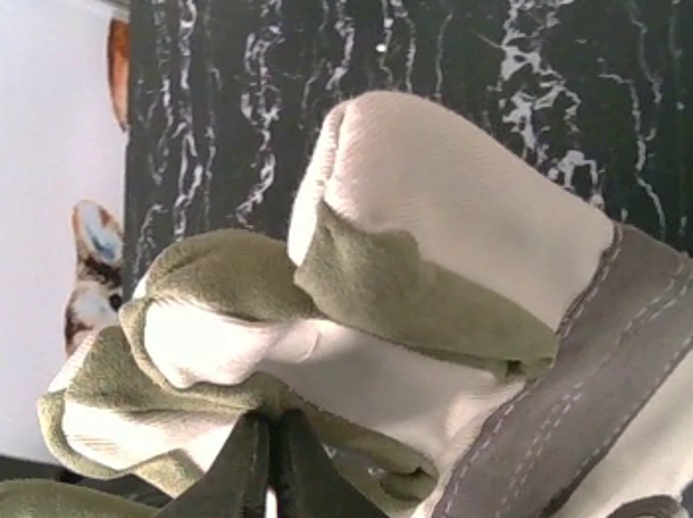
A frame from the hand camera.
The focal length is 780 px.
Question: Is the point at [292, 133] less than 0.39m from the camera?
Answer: no

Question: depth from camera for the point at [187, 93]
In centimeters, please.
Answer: 78.9cm

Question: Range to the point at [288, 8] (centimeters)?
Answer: 69.1cm

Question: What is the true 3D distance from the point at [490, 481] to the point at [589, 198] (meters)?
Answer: 0.350m

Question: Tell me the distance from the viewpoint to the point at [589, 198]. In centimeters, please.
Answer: 47.0cm

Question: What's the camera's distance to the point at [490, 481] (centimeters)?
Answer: 14.8cm

